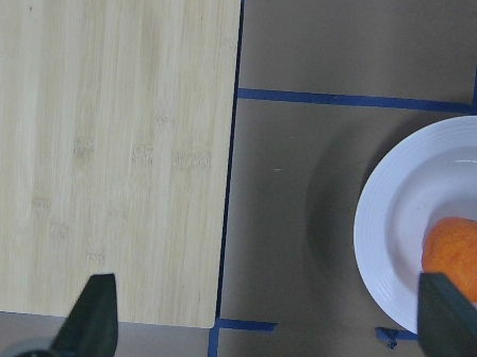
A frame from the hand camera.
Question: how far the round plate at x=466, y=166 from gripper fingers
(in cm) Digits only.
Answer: 39.0

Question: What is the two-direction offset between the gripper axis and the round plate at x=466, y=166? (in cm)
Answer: 22.4 to the right, 3.2 down

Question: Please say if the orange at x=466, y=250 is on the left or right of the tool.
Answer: right

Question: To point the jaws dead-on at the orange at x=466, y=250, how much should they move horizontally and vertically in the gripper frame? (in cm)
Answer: 20.2 to the right, 9.6 down

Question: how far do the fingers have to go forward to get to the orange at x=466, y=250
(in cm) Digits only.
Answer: 26.6

